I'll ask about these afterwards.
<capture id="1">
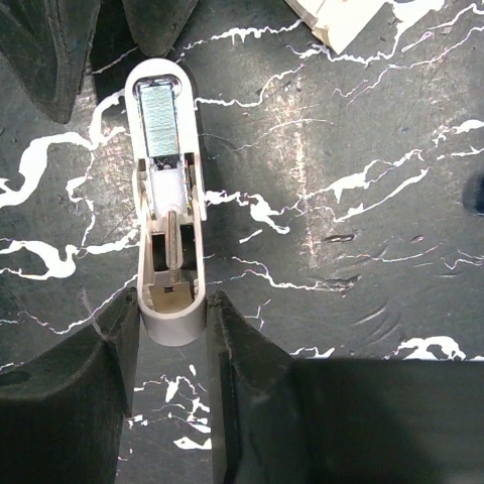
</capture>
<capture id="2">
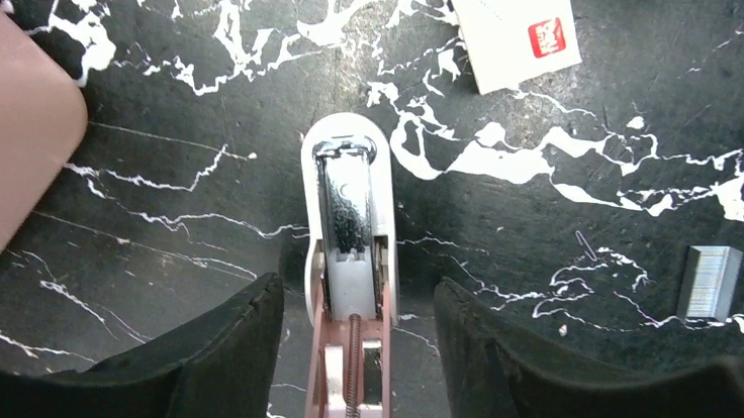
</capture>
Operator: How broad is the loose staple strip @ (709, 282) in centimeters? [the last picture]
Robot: 1.7
